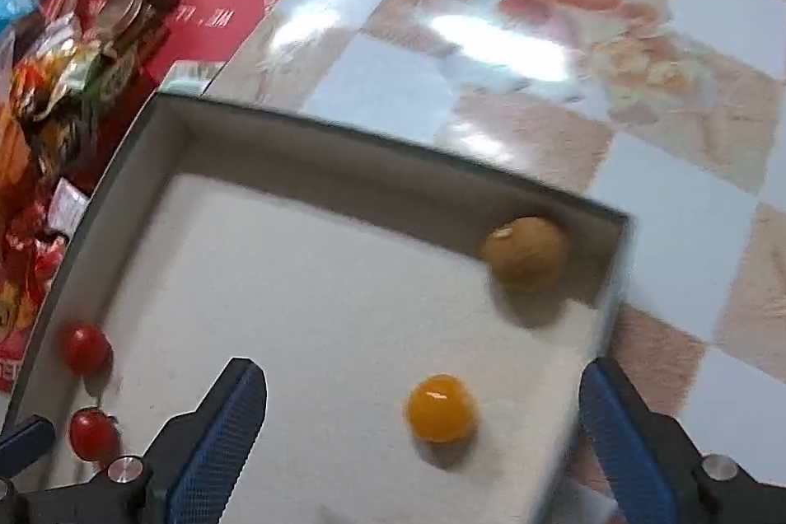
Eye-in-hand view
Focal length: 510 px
Could you estimate how far the small brown round fruit at (x=526, y=250) is from the camera? Report lengths in cm.
Approximately 15.8 centimetres.
I need the width of the small brown round fruit at (x=526, y=250). Report lengths in cm.
2.7 centimetres
